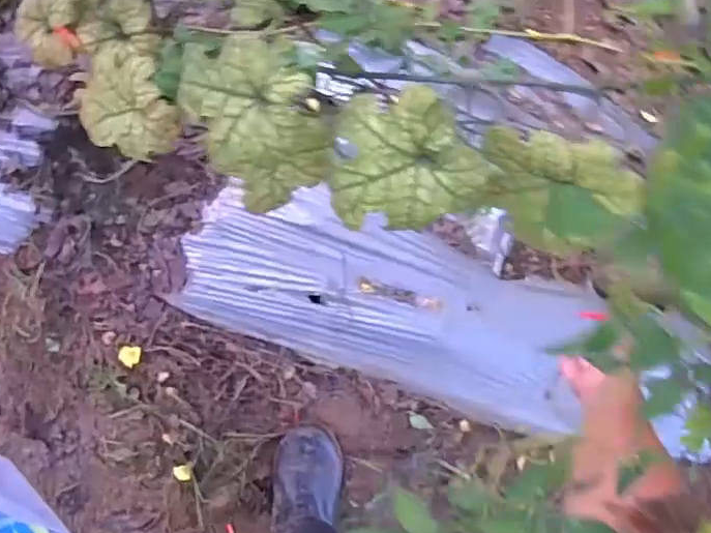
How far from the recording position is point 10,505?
0.385 meters

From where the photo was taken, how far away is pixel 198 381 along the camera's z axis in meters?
0.892

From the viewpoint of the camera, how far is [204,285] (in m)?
0.859

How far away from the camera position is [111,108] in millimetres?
440

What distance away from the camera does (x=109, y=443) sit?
2.923 feet

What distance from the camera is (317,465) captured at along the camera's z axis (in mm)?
942

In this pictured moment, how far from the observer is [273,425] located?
3.039ft

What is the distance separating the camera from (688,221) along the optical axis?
0.448 feet

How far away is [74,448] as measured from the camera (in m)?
0.885
